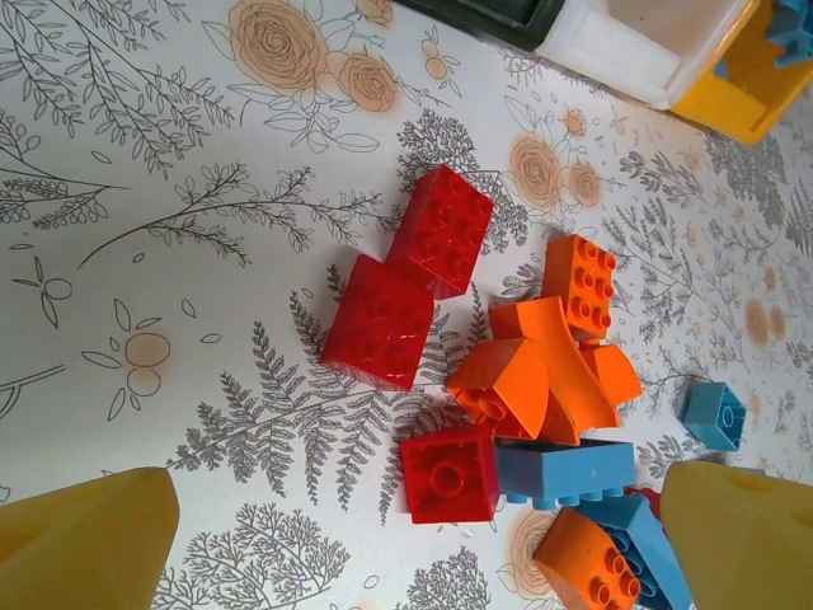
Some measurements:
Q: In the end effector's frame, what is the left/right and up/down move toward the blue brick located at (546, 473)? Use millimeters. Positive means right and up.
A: [54, -78]
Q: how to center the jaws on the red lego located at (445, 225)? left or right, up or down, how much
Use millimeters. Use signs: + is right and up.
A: [12, 12]
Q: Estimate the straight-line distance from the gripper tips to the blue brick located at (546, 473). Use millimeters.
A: 126
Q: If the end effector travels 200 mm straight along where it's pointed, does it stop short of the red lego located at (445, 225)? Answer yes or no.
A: No
